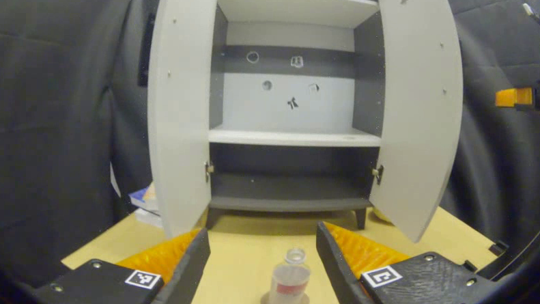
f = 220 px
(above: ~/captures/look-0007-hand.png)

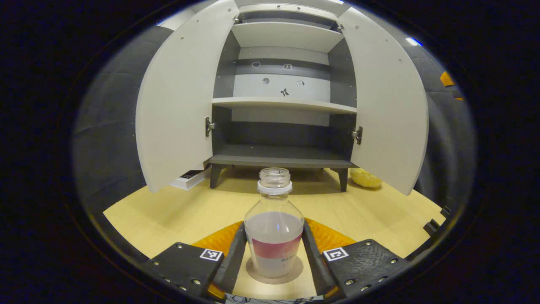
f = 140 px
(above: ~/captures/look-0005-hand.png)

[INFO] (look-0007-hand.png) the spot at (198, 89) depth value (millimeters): 442
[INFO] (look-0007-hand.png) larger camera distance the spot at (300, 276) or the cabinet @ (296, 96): cabinet @ (296, 96)
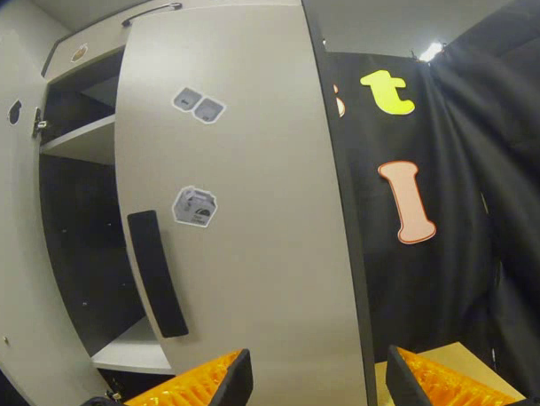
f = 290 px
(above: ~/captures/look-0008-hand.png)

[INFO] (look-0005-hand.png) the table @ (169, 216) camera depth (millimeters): 261
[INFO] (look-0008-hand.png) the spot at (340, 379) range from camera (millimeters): 331
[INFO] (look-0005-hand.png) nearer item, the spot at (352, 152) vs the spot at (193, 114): spot at (193, 114)
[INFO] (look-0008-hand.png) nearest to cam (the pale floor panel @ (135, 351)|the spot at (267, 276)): spot at (267, 276)
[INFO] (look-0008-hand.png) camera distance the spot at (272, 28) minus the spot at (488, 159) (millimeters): -454
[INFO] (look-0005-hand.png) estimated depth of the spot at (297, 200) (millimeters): 392
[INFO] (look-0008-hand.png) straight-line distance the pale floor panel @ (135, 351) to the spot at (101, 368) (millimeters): 91
